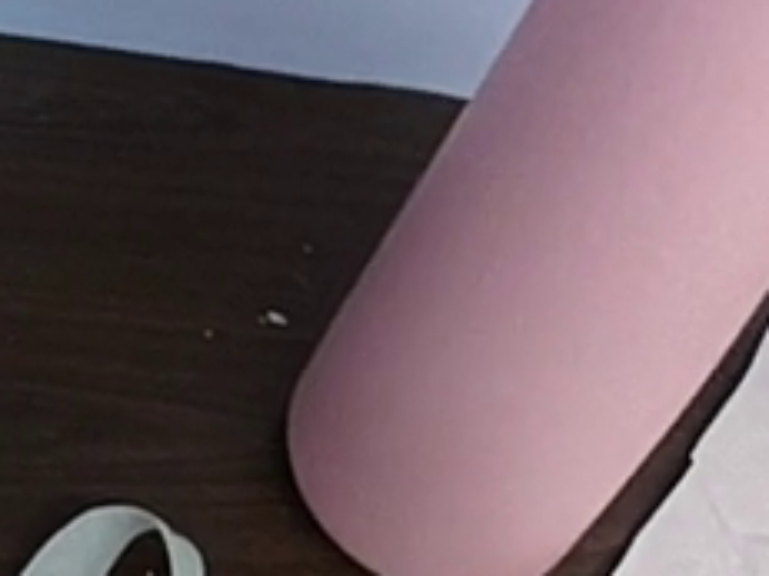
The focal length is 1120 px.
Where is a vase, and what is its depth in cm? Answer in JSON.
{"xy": [717, 41], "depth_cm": 24.7}
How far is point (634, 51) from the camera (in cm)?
26.2
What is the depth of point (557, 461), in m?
0.332
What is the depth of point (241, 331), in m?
0.464
